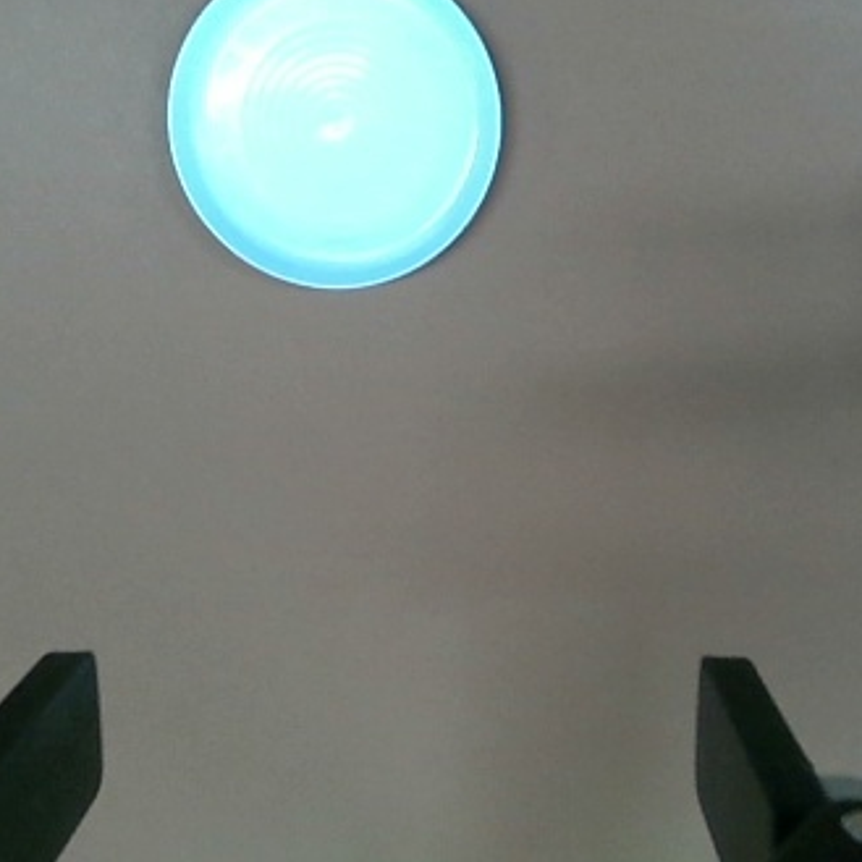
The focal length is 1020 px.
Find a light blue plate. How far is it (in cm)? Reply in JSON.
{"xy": [334, 95], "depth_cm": 57.4}
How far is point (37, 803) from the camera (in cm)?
13.0
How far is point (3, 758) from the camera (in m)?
0.12
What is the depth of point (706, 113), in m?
0.58
